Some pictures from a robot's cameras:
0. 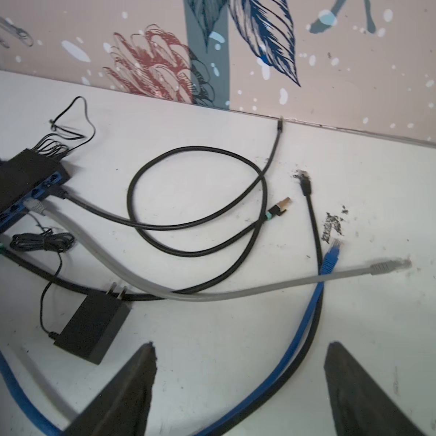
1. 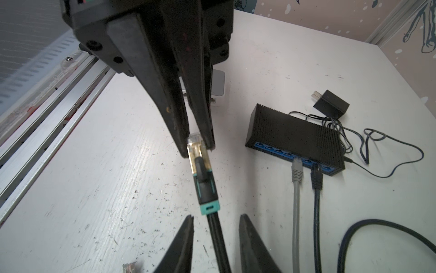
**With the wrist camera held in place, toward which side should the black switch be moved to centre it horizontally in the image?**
left

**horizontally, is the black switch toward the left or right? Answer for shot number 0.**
left

